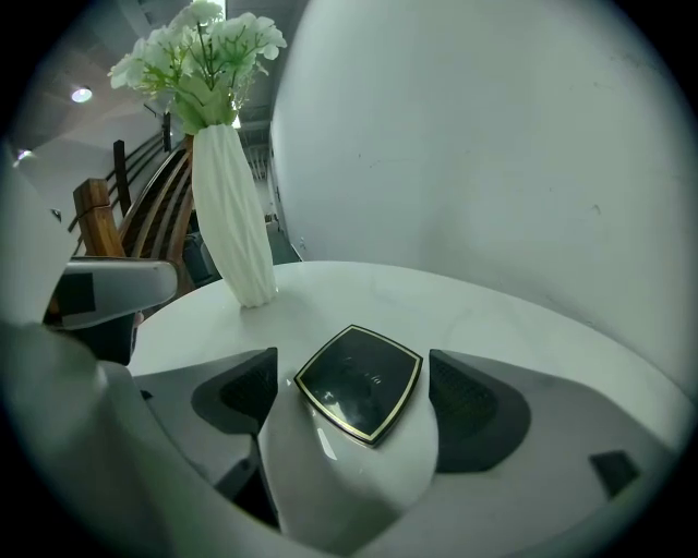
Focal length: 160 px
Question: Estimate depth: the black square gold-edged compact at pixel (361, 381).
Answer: It's about 0.101 m away.

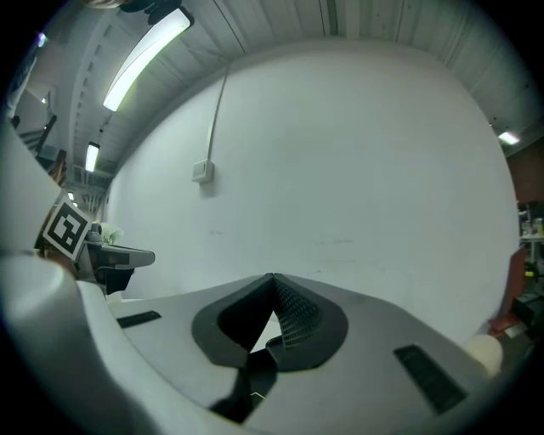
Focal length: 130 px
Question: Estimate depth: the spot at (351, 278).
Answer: It's about 0.321 m away.

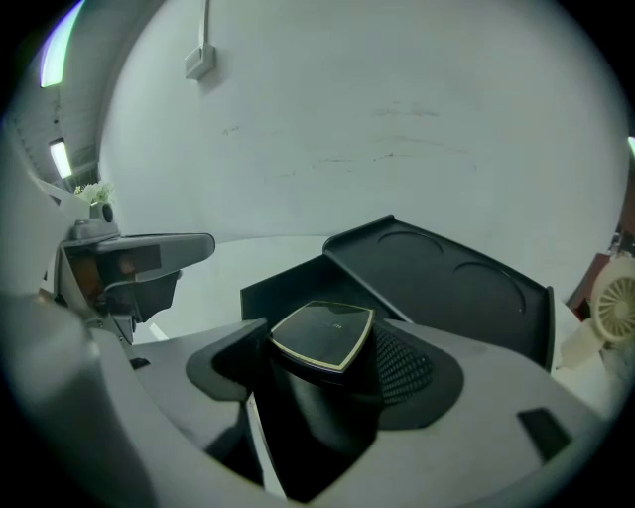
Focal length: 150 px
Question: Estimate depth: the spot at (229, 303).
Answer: It's about 0.233 m away.

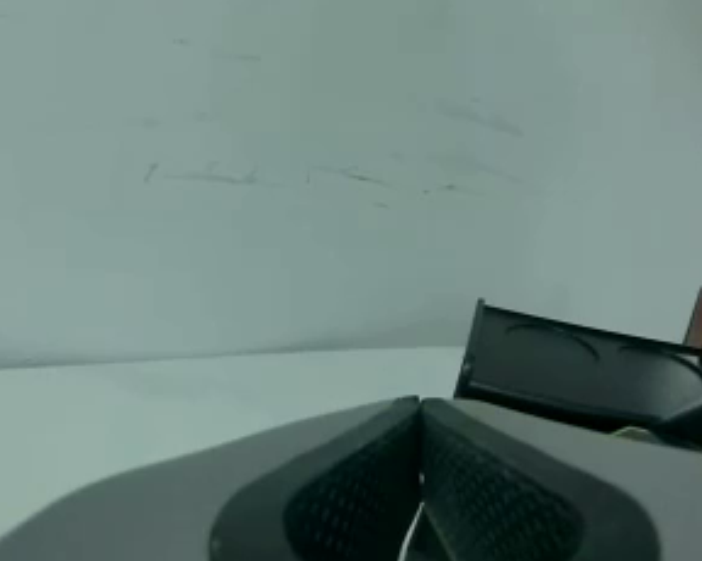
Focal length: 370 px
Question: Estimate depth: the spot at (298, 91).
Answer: It's about 0.295 m away.

